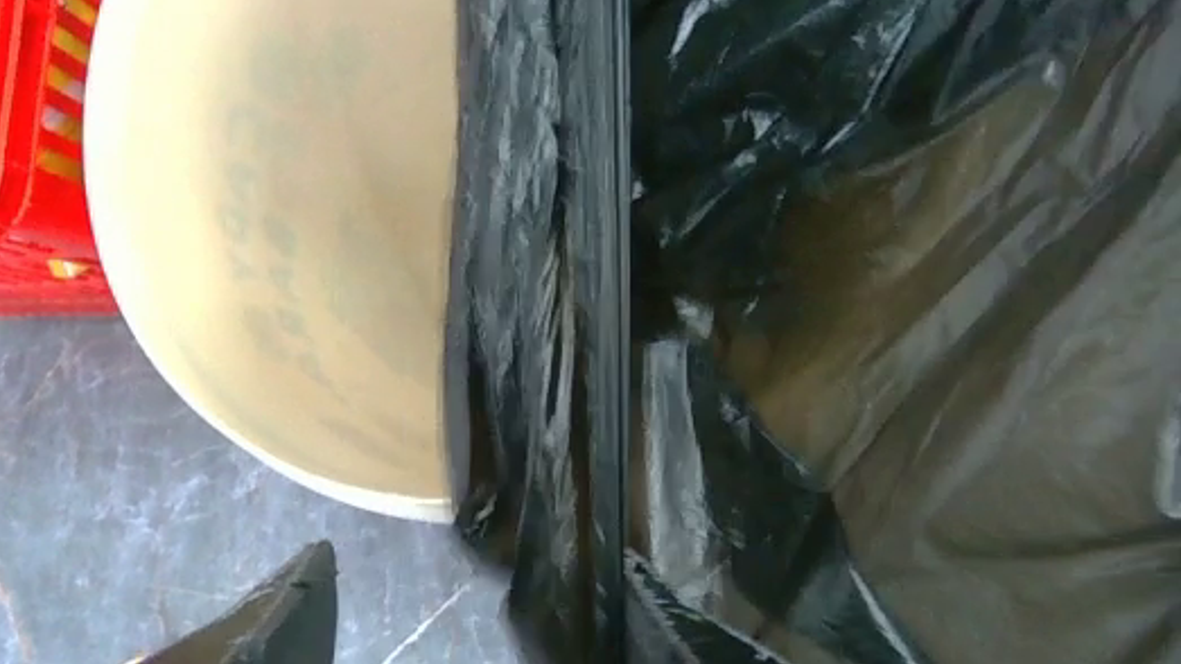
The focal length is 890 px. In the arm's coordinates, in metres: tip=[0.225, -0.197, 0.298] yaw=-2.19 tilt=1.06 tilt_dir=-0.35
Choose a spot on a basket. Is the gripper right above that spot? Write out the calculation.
Basket: pixel (1, 245)
Where the gripper would land: (741, 565)
Error right in the picture ≈ -0.221 m
Error up in the picture ≈ 0.117 m
Picture right, in the arm's axes = (cos(yaw), sin(yaw)) = (cos(-2.19), sin(-2.19)) = (-0.580, -0.814)
Picture up, in the arm's axes = (-sin(yaw), cos(yaw)) = (0.814, -0.580)
Move = error right × picture right + error up × picture up = -0.221 × (-0.580, -0.814) + 0.117 × (0.814, -0.580) = (0.223, 0.112) m
Target = tip + move = (0.225, -0.197) + (0.223, 0.112) = (0.448, -0.085) m
Length of the move = √(0.223² + 0.112²) = 0.250 m
Lined up (within 0.02 m)? 0.250 ≥ 0.02, so no
